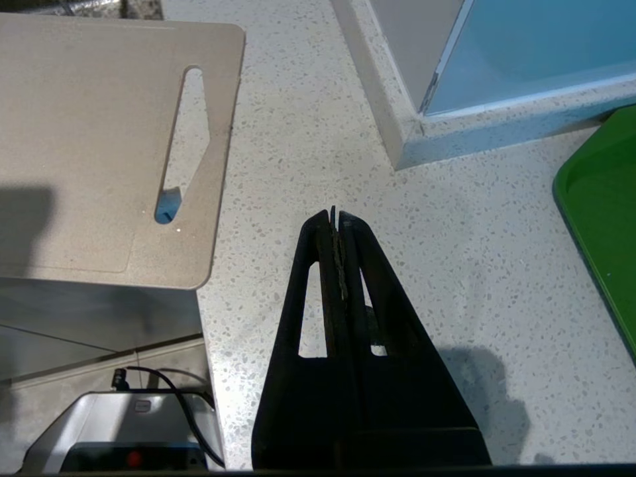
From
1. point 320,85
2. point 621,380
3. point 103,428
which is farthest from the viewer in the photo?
point 103,428

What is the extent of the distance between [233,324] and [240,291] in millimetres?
23

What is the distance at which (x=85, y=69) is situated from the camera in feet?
1.172

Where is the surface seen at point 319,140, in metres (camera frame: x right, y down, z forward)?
(0.001, -0.076, 0.333)

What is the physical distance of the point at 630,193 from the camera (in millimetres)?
325

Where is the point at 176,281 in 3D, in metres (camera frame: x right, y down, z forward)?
(-0.101, 0.030, 0.300)

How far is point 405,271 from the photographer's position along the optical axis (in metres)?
0.304

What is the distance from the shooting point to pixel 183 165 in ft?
1.080

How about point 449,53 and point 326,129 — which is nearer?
point 449,53

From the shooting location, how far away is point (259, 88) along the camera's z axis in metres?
0.353

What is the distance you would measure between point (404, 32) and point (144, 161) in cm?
21.1

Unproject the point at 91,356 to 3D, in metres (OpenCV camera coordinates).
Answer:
(-0.547, 0.284, 1.000)

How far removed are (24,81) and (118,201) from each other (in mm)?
150

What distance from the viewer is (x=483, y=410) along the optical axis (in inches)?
10.92

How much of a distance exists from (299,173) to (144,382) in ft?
3.158

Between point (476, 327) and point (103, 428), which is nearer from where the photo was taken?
point (476, 327)

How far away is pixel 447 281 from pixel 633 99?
0.602 feet

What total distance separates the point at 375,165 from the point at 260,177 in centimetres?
8.7

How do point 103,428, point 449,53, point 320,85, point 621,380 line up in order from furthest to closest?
1. point 103,428
2. point 320,85
3. point 621,380
4. point 449,53

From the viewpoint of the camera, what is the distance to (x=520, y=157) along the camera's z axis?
0.336 meters

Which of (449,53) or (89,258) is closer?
(449,53)

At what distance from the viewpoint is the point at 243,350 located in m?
0.285

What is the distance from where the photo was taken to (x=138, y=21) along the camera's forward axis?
37.5 cm
